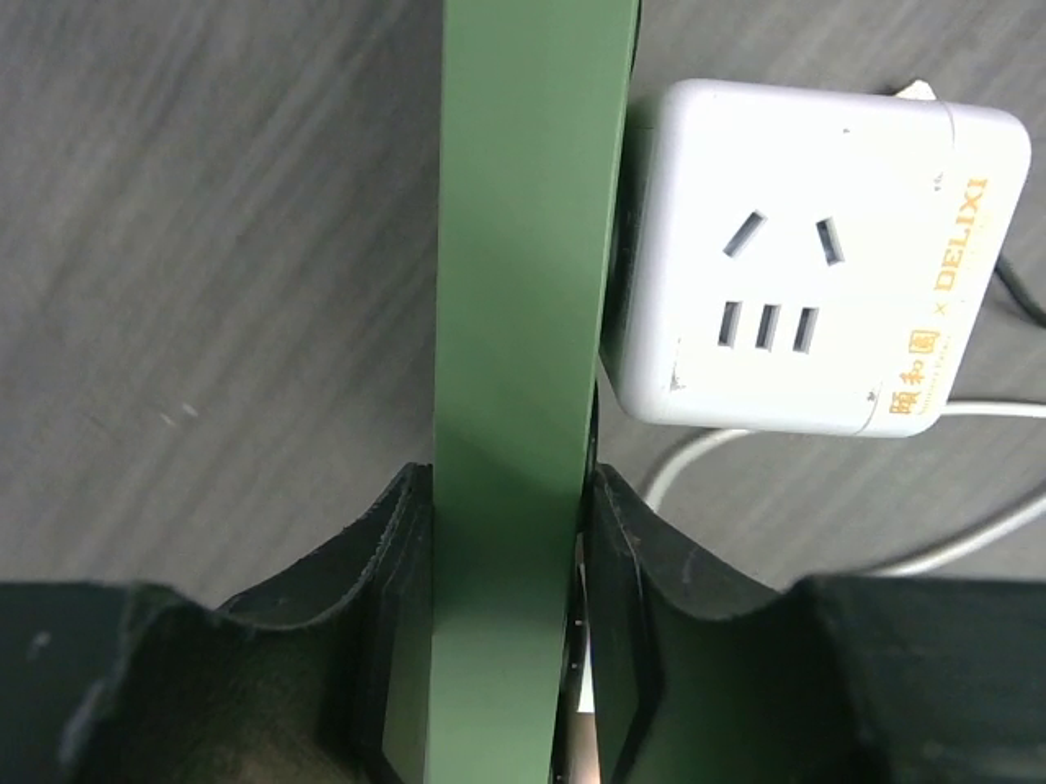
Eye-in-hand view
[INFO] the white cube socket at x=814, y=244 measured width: 57 mm
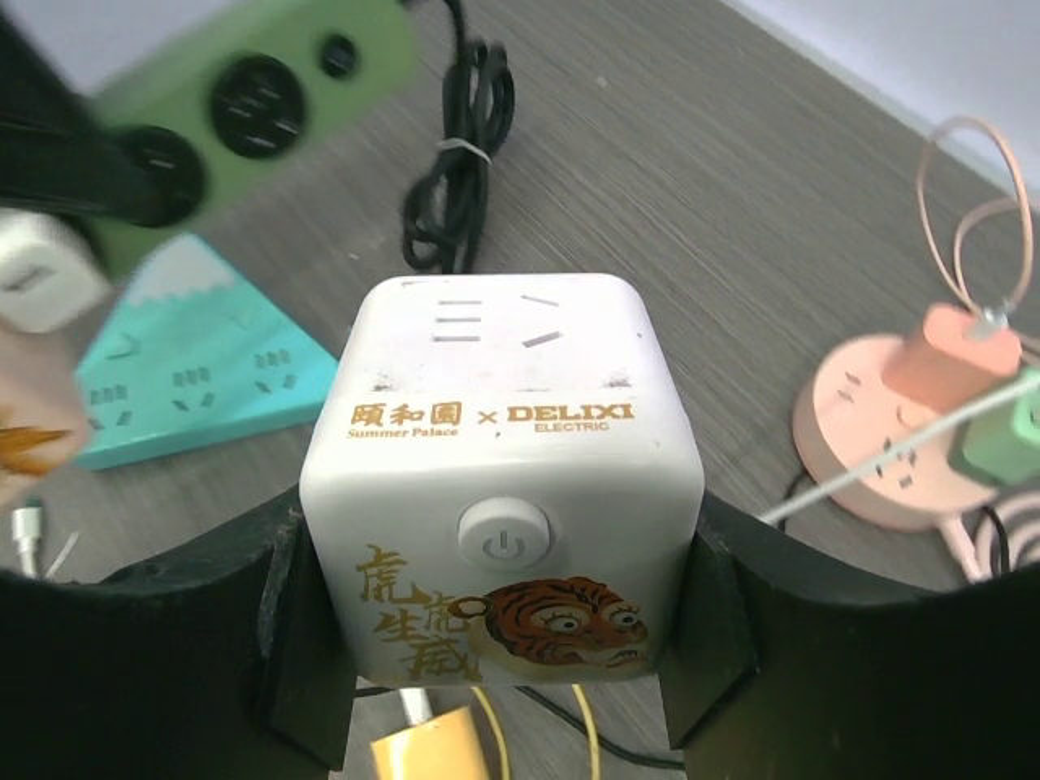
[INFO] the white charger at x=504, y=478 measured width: 54 mm
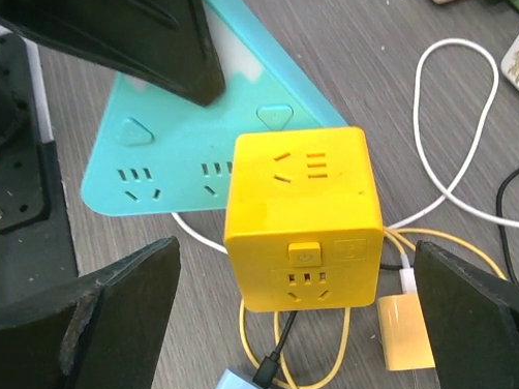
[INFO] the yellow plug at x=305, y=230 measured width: 55 mm
